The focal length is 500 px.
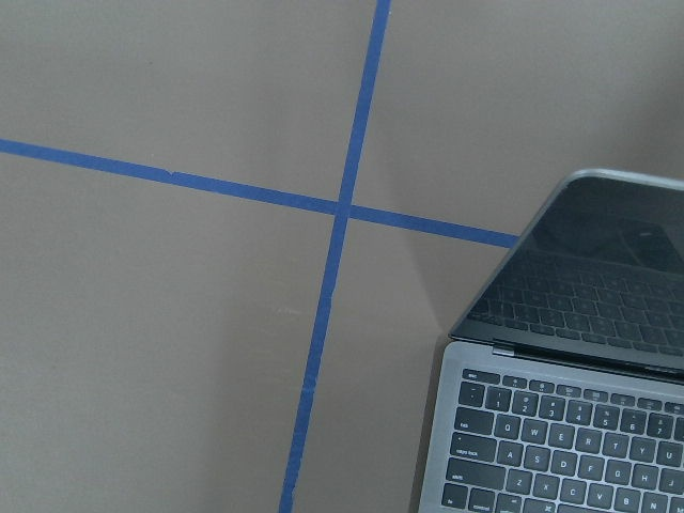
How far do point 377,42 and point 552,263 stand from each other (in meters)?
0.222

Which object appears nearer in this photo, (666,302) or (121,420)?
(666,302)

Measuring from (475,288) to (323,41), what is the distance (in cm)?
21.4

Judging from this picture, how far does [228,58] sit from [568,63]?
249 mm

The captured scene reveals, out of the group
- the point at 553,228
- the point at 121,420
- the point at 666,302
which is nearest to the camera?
the point at 553,228

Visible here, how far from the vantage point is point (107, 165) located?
14.86 inches

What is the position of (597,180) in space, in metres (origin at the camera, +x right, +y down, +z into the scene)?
(0.089, -0.027, 0.172)

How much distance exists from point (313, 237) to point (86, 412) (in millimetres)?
222

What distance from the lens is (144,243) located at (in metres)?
0.377

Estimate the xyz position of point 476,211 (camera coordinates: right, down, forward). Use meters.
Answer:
(0.098, -0.035, 0.363)

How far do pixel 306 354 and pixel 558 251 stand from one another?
8.20 inches

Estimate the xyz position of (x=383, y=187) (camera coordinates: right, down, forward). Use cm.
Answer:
(3.0, -5.3, 36.7)

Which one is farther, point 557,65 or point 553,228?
point 557,65

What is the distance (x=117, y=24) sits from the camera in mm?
376

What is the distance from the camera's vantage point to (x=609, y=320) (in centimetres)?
28.8

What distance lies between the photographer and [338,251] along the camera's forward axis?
370 mm

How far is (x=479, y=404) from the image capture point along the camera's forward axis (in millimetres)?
358

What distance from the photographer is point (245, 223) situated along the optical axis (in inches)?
14.68

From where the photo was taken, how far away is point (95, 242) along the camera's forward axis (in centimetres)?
38.0

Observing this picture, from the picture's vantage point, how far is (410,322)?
36.7 cm

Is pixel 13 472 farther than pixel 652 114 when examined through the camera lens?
Yes

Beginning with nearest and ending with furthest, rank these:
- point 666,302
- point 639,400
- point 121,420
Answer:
point 666,302 → point 639,400 → point 121,420

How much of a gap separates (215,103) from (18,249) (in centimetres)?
19.1
